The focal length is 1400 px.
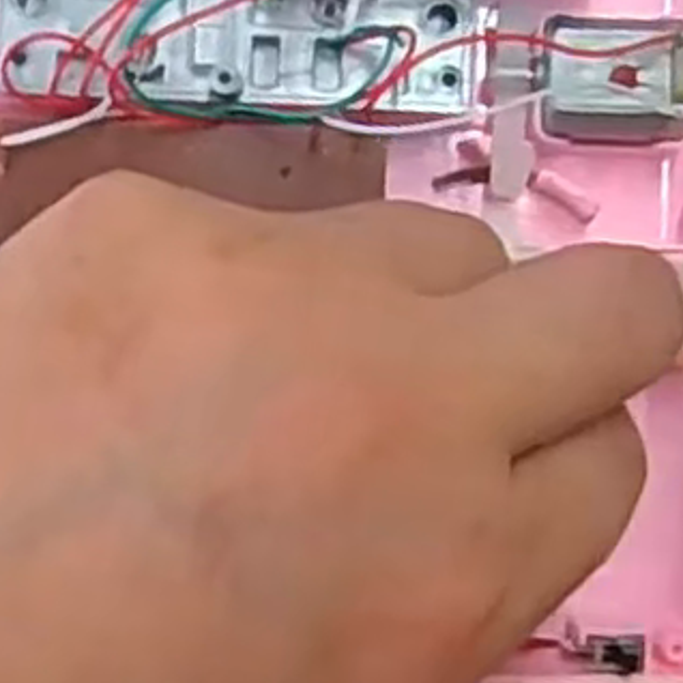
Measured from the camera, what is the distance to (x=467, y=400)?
159 millimetres

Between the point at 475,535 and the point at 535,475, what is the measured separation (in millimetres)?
17

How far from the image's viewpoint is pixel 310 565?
6.00 inches

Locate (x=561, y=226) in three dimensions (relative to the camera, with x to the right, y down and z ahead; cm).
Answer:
(3.9, -2.0, 24.3)

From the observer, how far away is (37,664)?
0.156 metres

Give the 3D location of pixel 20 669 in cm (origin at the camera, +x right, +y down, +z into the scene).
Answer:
(-3.5, 3.6, 15.6)

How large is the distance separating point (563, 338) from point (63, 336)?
0.193ft

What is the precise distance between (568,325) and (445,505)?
3.0 centimetres

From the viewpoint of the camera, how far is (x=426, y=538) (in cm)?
15.3

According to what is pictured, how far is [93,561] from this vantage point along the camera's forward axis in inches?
6.10

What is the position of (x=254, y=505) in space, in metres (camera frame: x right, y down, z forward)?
(-0.009, 0.018, 0.152)

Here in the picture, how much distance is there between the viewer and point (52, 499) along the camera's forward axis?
0.157 m

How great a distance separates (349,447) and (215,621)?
0.078ft

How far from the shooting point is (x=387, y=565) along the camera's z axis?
0.501ft

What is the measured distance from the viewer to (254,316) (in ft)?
0.521

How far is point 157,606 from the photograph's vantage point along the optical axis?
154 mm

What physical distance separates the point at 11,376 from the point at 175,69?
3.20 inches
